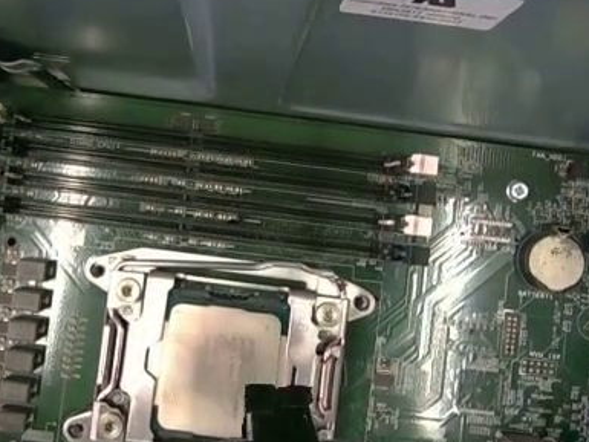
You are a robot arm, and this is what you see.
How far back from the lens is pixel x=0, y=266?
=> Around 0.206 meters
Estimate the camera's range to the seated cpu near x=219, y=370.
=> Around 0.207 meters
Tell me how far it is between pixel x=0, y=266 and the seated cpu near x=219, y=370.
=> Around 0.085 meters
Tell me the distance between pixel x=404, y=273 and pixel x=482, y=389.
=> Around 0.049 meters
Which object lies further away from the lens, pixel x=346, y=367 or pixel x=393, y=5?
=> Pixel x=346, y=367
